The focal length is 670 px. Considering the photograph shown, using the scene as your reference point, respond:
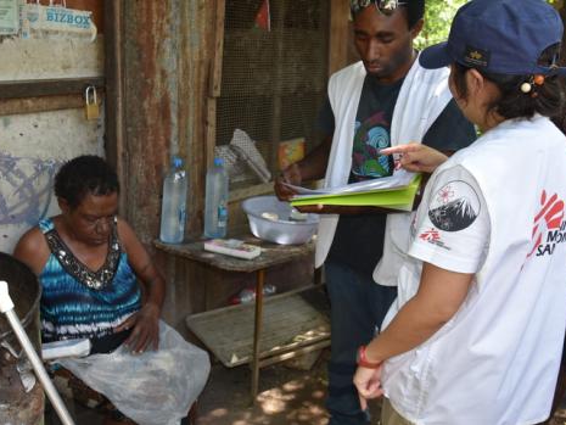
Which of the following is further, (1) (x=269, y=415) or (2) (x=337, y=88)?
(1) (x=269, y=415)

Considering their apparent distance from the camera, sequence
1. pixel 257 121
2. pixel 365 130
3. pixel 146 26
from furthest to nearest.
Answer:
pixel 257 121 > pixel 146 26 > pixel 365 130

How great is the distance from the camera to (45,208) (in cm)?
306

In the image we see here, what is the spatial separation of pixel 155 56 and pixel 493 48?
209cm

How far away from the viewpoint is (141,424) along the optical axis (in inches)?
105

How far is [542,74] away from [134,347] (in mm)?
1926

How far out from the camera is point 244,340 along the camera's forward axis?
3.70m

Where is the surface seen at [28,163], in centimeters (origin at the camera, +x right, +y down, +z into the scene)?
(-114, -22, 295)

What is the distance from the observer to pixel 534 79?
1562mm

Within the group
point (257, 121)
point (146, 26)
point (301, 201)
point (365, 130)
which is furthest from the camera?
point (257, 121)

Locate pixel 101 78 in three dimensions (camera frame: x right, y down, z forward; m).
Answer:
(-0.87, -0.64, 3.15)

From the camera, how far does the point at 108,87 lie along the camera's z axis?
3.15 metres

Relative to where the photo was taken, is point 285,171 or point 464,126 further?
point 285,171

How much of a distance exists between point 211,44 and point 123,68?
1.88 feet

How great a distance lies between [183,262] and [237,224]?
44cm

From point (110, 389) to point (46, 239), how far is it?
66 centimetres

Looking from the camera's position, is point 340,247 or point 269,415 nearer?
point 340,247

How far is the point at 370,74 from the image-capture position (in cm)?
269

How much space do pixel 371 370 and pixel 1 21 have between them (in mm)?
2043

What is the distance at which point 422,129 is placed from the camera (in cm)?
249

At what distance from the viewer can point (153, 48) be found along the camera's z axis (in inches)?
128

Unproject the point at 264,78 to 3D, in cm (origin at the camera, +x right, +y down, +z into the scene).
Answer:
(-11, -81, 403)

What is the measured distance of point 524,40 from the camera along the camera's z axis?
152 centimetres
